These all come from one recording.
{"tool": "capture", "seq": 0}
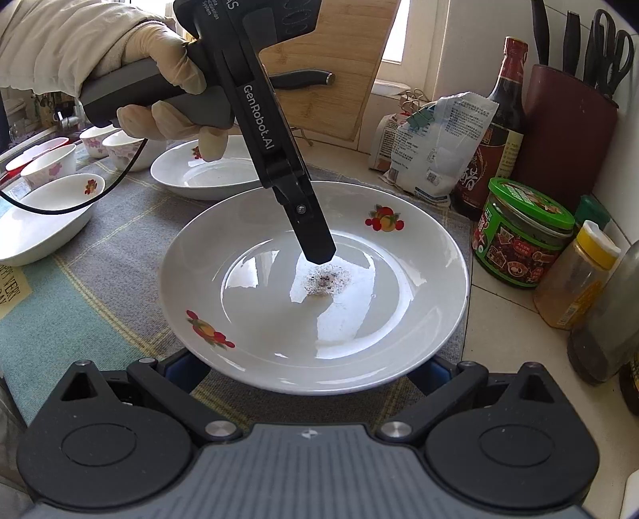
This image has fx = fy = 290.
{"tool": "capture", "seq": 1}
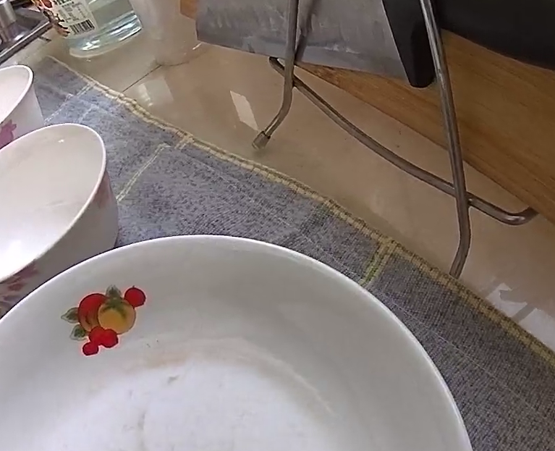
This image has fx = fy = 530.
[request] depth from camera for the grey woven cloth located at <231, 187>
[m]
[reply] About 0.292 m.
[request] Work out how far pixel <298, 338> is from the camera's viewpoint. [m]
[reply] About 0.147 m.
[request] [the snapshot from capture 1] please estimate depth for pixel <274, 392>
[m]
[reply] About 0.146 m.
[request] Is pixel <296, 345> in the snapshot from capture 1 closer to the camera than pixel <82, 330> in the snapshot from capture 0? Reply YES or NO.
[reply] YES.
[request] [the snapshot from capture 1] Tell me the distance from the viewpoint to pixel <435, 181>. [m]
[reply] About 0.220 m.
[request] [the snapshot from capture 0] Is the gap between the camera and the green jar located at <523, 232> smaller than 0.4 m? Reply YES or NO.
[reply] YES.
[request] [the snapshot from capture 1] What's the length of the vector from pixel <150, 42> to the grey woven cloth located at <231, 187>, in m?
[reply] About 0.184 m.
